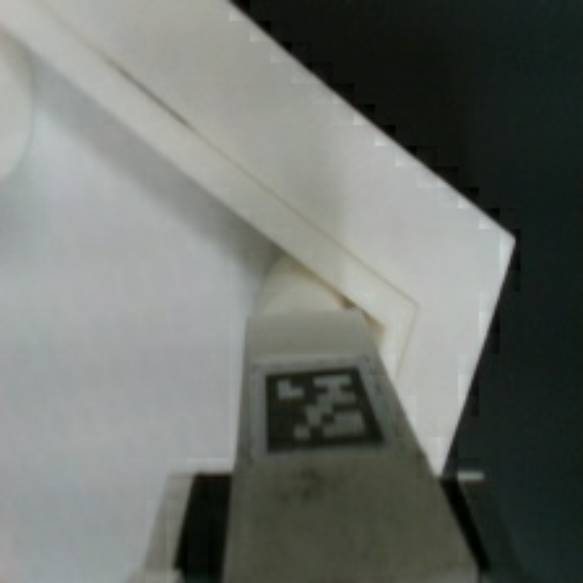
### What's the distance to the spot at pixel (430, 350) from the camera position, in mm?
Looks like 120 mm.

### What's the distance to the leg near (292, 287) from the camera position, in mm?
Looks like 122 mm.

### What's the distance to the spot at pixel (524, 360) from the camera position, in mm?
Looks like 150 mm.

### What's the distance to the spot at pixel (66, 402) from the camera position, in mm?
Looks like 153 mm.

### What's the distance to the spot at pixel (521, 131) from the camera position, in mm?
Looks like 137 mm.

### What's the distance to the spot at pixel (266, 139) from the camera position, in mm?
Looks like 111 mm.

